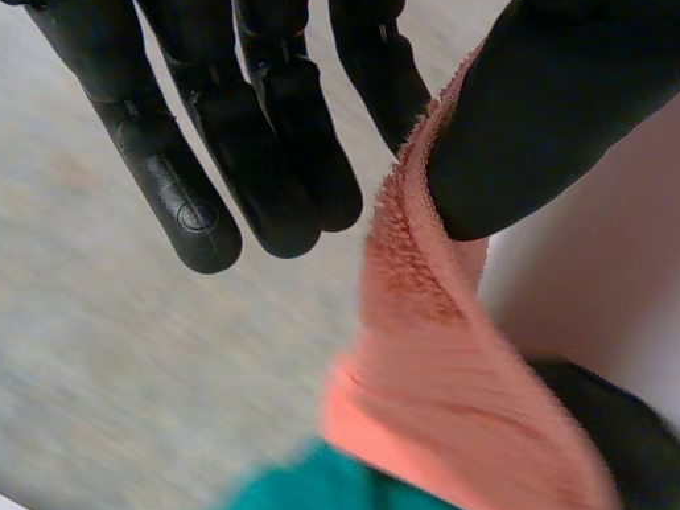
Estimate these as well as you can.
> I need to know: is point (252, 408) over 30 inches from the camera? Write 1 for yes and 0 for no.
0
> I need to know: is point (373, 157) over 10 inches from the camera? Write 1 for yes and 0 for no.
1
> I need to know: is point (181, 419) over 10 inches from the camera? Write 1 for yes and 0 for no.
1
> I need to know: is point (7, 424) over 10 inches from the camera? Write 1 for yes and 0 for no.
1
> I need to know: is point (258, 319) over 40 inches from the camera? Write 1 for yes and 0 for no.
0
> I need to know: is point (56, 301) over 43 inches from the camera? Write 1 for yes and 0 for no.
0
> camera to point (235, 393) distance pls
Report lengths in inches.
23.3
